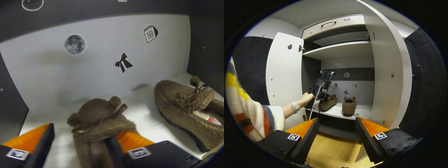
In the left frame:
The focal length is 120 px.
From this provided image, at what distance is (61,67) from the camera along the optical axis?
20.1 cm

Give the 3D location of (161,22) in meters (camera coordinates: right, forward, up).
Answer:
(0.117, 0.206, 0.136)

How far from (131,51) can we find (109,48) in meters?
0.05

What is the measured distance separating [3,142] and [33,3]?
0.28m

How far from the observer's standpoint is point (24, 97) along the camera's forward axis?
22.1cm

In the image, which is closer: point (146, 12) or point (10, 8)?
point (10, 8)

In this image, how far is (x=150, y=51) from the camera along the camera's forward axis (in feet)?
0.77

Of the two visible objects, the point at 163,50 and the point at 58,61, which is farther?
the point at 163,50

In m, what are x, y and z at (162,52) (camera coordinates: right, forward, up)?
(0.120, 0.247, 0.074)

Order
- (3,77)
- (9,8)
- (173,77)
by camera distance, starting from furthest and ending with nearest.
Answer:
1. (173,77)
2. (3,77)
3. (9,8)

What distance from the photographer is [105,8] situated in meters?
0.16

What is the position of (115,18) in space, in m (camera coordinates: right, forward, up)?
(0.014, 0.177, 0.124)

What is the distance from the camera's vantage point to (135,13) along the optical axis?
18.1 centimetres

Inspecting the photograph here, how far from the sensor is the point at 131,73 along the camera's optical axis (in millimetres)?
252

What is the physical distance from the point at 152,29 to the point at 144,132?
0.22 m

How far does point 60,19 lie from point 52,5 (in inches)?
1.24

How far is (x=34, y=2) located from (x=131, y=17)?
0.18 metres

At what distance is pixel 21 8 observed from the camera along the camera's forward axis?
0.372 ft

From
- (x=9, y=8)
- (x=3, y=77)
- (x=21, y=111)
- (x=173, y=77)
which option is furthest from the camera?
(x=173, y=77)

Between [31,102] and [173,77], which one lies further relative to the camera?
[173,77]

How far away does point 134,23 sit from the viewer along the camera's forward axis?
0.628 ft

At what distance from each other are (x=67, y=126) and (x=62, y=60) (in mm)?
147

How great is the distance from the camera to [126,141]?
0.340ft
